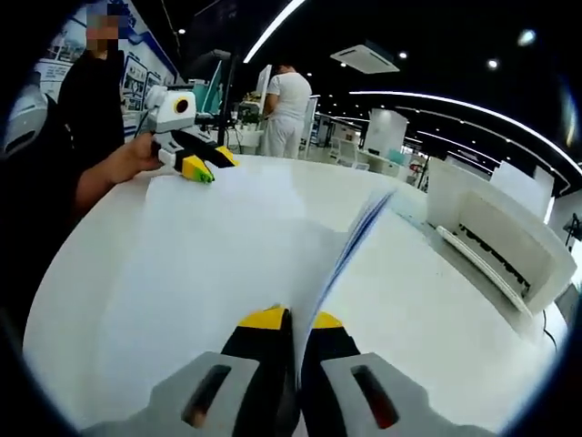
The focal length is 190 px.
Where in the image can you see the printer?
(496, 227)

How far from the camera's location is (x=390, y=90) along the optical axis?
10.938 feet

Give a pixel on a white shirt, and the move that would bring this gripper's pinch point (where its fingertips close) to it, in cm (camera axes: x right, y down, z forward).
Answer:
[287, 101], offset (-3.5, -117.2, 140.8)

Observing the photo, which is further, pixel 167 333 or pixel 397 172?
pixel 397 172

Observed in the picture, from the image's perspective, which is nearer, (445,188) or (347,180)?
(445,188)

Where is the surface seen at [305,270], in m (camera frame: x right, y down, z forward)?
(0.013, 0.044, 0.165)

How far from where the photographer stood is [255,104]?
2.906 metres

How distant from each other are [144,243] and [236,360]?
0.158 m

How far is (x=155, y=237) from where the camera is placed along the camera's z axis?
6.35 inches

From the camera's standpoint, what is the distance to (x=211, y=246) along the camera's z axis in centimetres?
17.2

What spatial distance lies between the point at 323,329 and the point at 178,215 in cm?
20.8

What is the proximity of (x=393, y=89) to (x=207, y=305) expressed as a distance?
16.937 feet

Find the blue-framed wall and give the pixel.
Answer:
(77,37)

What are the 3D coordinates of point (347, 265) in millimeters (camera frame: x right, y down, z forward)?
(58, 45, 185)

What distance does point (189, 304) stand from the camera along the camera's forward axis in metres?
0.110

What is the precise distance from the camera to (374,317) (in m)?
0.128

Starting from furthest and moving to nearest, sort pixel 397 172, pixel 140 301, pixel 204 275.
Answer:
pixel 397 172 > pixel 204 275 > pixel 140 301

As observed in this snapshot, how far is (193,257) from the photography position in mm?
152

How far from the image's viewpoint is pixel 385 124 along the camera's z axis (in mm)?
4623

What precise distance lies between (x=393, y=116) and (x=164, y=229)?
620.9 centimetres
